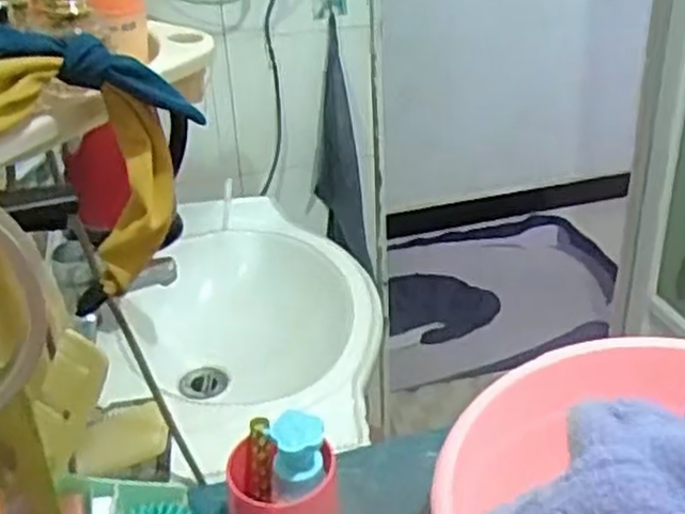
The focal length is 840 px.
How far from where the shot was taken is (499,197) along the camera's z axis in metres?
2.675

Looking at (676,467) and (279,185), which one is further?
(279,185)

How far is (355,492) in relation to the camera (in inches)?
28.97

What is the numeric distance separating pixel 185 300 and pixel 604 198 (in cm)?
197.1

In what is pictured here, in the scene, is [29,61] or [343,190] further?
[343,190]

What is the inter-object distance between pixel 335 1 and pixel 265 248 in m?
0.418

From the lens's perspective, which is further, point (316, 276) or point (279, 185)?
point (279, 185)

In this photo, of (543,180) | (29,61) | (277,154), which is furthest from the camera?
(543,180)

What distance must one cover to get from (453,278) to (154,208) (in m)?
2.019

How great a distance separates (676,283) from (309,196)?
80.5cm

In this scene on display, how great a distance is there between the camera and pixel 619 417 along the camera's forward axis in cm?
31.6

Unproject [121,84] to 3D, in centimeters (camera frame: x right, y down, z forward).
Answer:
(-11.4, -8.9, 43.8)

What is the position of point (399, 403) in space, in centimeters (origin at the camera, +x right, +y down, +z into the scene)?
(12.8, 32.8, 191.4)

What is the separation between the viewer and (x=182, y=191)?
138.8cm

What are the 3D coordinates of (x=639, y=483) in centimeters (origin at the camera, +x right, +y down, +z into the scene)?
(8.7, 6.6, 24.6)

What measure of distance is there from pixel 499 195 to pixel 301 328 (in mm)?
1658

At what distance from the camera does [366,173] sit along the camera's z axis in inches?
58.22

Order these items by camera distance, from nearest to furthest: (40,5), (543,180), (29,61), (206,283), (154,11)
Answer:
(29,61)
(40,5)
(206,283)
(154,11)
(543,180)

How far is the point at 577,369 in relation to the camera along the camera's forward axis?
0.675 m

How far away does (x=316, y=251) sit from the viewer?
3.835ft

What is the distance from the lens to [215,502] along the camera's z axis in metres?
0.737

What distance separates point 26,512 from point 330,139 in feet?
3.690

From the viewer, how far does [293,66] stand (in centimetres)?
134.5
